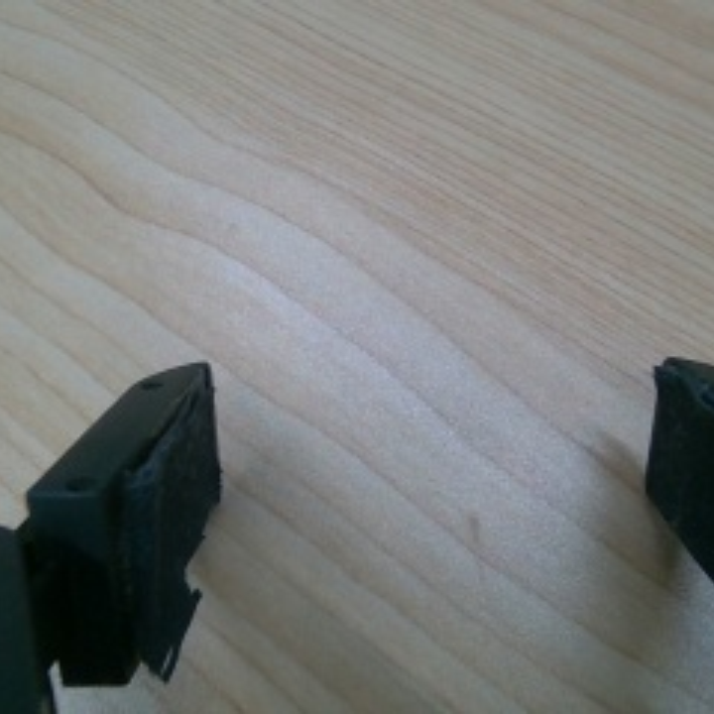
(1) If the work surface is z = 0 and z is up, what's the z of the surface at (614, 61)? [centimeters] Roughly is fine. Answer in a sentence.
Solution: Its height is 0 cm.
